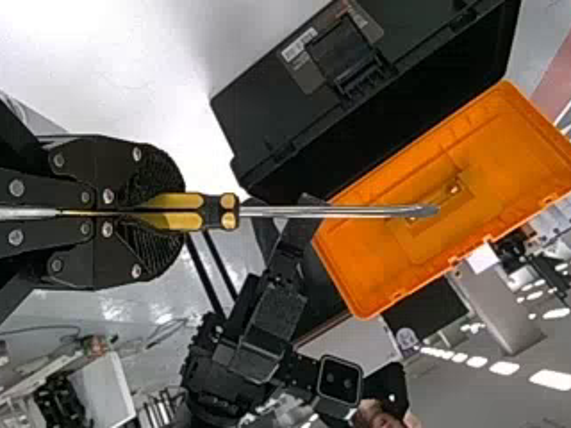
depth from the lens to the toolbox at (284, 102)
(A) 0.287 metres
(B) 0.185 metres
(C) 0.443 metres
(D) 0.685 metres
C
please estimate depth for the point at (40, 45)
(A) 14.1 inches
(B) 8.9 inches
A
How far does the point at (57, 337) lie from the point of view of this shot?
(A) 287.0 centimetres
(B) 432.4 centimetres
A
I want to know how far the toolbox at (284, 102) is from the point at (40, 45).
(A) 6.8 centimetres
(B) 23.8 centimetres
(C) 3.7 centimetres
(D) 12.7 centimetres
B
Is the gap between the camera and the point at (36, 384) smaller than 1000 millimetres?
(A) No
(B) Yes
A
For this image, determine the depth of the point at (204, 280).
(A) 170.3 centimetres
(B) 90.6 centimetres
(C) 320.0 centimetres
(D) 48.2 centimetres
A
